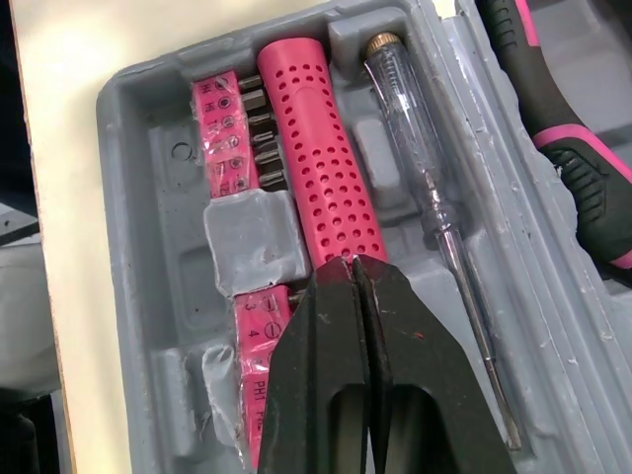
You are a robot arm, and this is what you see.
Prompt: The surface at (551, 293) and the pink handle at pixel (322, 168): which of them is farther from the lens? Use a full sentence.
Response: Of the surface at (551, 293) and the pink handle at pixel (322, 168), the camera is farther from the pink handle at pixel (322, 168).

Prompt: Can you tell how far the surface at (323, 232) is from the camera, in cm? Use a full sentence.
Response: The z-distance from the camera to the surface at (323, 232) is 11.5 centimetres.

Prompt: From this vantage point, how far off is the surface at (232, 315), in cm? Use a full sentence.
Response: Along the camera's viewing axis, the surface at (232, 315) is 11.4 centimetres out.

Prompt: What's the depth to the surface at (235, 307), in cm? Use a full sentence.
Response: The distance between the lens and the surface at (235, 307) is 11.3 centimetres.

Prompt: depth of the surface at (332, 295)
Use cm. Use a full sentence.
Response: The surface at (332, 295) is at a depth of 7.4 centimetres.

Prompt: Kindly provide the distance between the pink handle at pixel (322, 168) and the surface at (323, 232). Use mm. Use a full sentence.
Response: Going straight from the pink handle at pixel (322, 168) to the surface at (323, 232) covers 21 millimetres.

